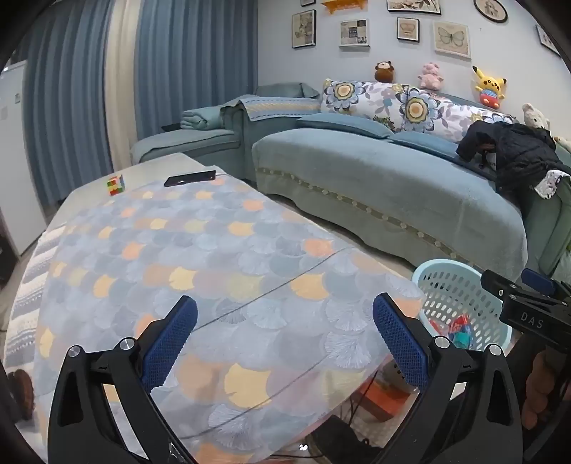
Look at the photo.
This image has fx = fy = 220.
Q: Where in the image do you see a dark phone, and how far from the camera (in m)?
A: (190, 177), 0.605 metres
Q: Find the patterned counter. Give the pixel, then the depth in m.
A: (200, 257), 0.314 metres
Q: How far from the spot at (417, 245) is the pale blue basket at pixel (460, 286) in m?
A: 0.389 metres
